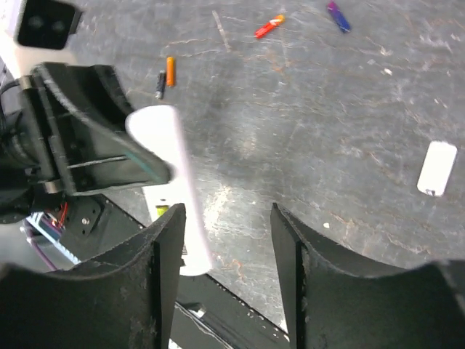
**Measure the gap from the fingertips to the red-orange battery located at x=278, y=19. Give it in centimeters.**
Around 32.6 cm to the red-orange battery located at x=278, y=19.

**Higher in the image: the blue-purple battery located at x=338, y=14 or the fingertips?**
In the image, the blue-purple battery located at x=338, y=14 appears higher than the fingertips.

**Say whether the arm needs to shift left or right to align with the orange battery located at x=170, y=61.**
I'd say left.

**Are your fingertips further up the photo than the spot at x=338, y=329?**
Yes.

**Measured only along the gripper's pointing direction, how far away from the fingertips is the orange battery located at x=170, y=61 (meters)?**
0.324 m.

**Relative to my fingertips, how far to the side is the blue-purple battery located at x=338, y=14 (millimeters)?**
141 mm to the right or so.

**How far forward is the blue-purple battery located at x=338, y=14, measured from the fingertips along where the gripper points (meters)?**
Approximately 0.298 m.

